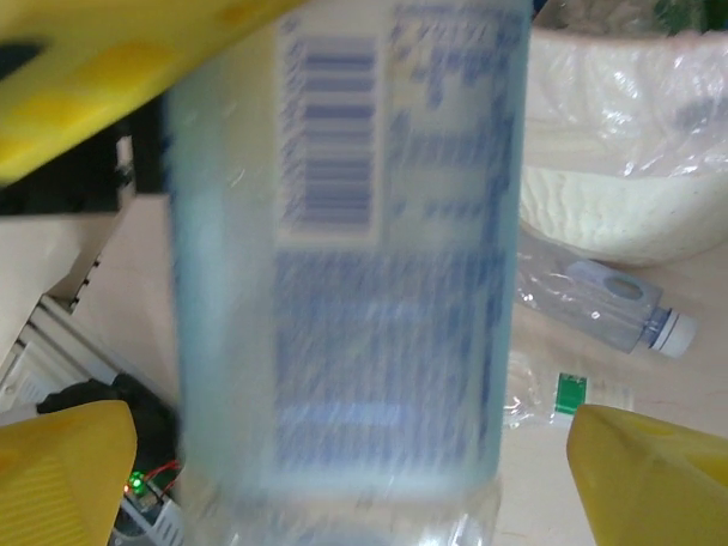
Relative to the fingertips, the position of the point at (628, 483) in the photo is lower.
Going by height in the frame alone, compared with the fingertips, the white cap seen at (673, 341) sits higher.
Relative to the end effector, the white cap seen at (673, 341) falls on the right.
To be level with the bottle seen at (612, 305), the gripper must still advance 22.2 centimetres.
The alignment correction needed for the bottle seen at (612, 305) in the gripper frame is 19.1 centimetres right and 11.2 centimetres down.
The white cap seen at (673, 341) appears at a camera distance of 32.6 centimetres.
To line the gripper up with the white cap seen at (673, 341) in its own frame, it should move 22.6 centimetres right and 12.6 centimetres down.
